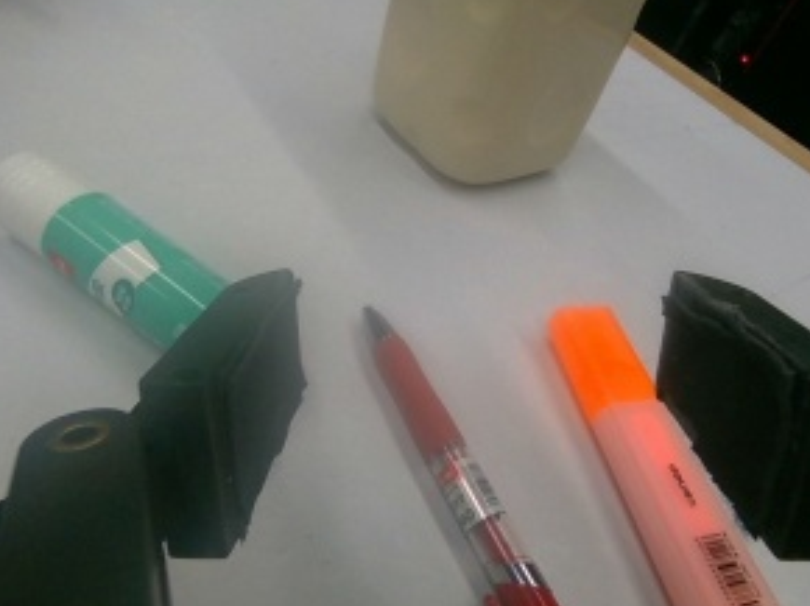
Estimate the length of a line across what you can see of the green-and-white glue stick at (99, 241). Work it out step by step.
Real size ~ 2.4 cm
Edges: (72, 277), (127, 206)
Size in pixels = sqrt((127 - 72)**2 + (277 - 206)**2) = 90 px
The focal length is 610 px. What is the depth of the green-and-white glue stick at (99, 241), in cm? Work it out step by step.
Depth = focal length * real size / size in pixels = 610 * 2.4 / 90 = 16.3 cm
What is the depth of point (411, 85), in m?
0.253
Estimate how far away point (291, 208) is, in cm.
22.8
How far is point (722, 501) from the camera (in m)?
0.177
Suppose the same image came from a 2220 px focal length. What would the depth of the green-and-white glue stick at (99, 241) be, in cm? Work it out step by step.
Depth = focal length * real size / size in pixels = 2220 * 2.4 / 90 = 59.2 cm
